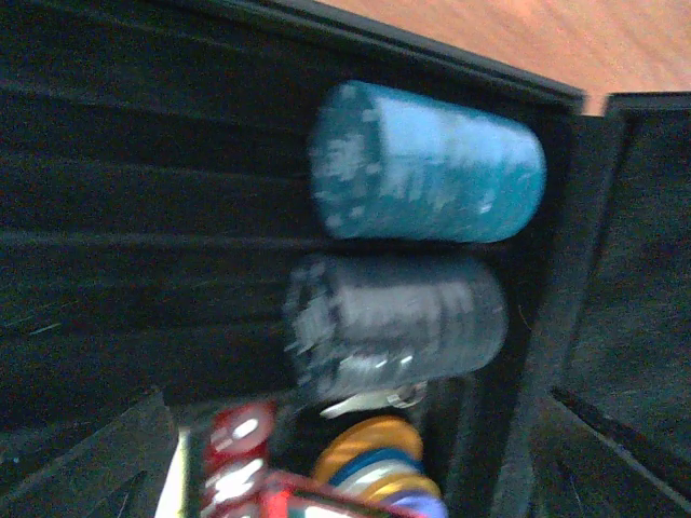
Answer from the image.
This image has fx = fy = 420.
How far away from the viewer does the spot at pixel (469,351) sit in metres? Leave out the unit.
0.122

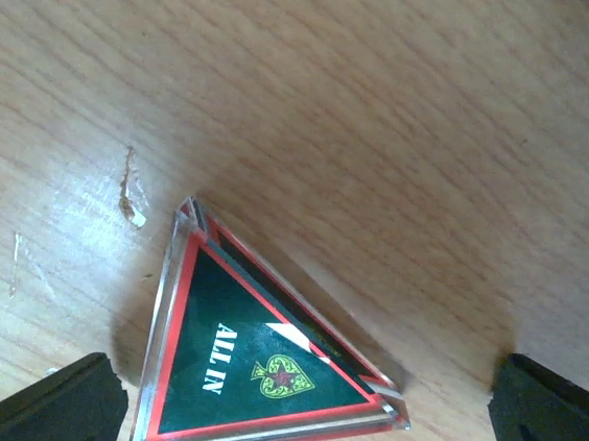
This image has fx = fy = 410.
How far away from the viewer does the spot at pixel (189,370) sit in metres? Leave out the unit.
0.093

